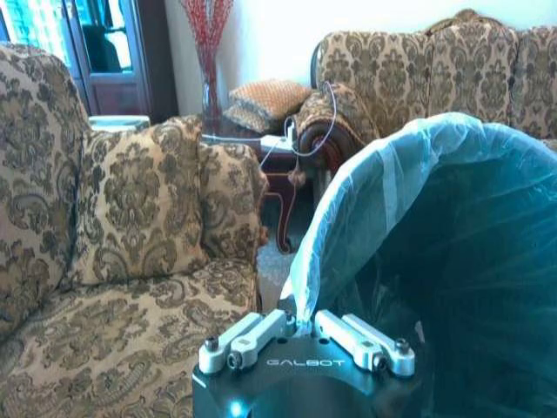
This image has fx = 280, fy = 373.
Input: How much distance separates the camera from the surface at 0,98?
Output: ~78 cm
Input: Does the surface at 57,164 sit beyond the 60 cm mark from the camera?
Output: Yes
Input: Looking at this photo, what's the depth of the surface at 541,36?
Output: ~171 cm
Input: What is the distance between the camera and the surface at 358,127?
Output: ~149 cm
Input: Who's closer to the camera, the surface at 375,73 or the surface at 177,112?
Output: The surface at 375,73
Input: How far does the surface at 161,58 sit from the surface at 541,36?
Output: ~247 cm
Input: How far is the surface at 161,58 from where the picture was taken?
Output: ~203 cm
